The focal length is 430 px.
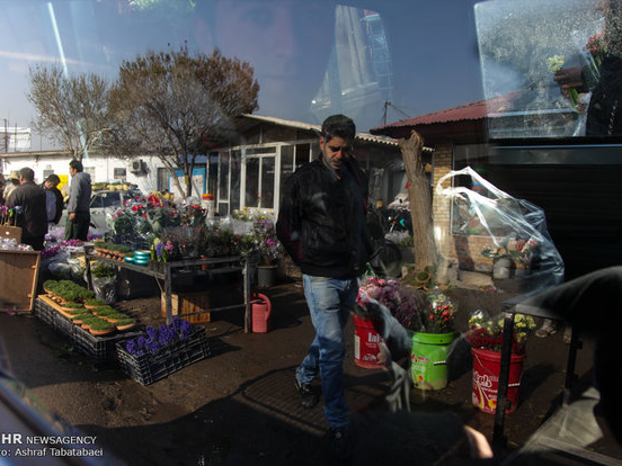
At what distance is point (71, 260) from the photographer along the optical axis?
623 centimetres

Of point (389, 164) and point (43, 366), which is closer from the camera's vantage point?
point (43, 366)

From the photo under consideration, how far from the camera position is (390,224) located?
6775 mm

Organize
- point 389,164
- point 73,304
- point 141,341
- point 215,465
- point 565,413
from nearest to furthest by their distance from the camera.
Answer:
1. point 565,413
2. point 215,465
3. point 141,341
4. point 73,304
5. point 389,164

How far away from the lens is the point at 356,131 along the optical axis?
5.71 ft

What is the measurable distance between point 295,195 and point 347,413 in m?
1.24

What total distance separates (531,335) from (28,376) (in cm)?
422

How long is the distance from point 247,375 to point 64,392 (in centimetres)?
133

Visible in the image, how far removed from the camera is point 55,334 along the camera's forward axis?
444 cm

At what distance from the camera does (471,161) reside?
152 centimetres

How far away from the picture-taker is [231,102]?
7.26 feet

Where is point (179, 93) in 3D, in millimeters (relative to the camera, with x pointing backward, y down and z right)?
(-2797, -891, -839)

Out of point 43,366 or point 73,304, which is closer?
point 43,366

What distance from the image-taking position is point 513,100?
104cm

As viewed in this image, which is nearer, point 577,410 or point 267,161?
point 577,410

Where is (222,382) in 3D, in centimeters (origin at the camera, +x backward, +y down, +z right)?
(-351, 120, -71)

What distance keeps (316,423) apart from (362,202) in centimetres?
152

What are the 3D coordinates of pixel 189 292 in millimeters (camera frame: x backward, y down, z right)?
(-4862, 658, -1346)

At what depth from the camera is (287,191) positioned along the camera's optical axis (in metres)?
2.44

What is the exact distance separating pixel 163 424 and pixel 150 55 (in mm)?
2318

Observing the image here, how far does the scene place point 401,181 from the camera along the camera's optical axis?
6452mm

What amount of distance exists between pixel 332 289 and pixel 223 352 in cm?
220

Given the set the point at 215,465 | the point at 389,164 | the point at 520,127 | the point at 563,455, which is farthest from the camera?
the point at 389,164
